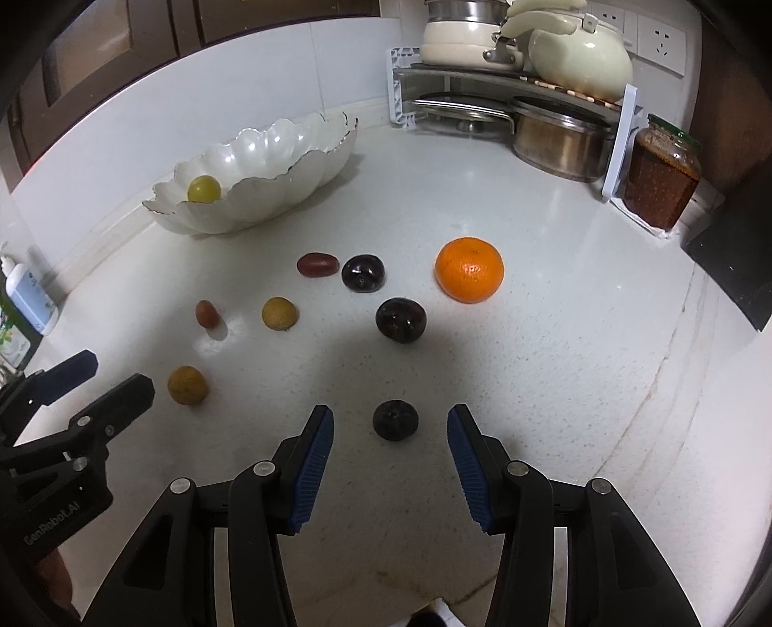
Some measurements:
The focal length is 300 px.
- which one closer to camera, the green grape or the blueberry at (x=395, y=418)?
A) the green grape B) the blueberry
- B) the blueberry
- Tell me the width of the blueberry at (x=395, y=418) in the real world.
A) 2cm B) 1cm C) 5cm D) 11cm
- A) 2cm
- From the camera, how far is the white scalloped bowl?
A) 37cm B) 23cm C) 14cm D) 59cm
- A) 37cm
